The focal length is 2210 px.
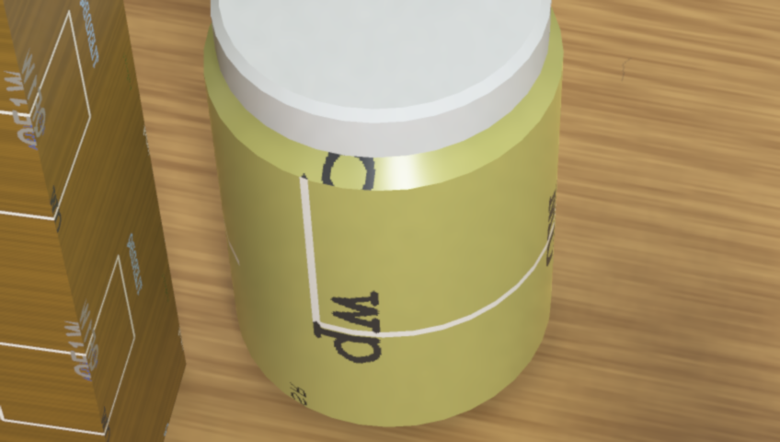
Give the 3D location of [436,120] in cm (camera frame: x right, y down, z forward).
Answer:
(1.0, -2.1, 45.5)

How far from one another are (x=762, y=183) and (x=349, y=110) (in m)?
0.17

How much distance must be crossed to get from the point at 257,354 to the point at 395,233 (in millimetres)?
81

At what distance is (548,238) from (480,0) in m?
0.07

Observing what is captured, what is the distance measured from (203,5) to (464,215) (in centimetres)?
18.2

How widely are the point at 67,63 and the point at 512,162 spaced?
0.10 metres

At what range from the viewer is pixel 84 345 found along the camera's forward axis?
0.46 meters

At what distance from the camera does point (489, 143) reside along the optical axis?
46.9cm

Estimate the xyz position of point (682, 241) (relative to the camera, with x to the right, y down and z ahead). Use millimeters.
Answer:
(76, 5, 576)

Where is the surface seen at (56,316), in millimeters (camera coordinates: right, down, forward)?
(-68, 19, 450)

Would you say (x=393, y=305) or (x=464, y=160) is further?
(x=393, y=305)

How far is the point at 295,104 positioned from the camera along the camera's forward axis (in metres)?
0.46

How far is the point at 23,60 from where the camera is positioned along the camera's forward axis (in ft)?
1.29

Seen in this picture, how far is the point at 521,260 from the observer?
508 mm

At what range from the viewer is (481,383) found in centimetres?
53.3

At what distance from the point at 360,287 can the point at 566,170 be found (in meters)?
0.12

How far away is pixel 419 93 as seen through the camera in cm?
45.5

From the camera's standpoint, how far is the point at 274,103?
1.508 feet

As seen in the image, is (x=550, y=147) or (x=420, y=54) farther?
(x=550, y=147)

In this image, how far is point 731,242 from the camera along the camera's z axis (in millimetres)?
576
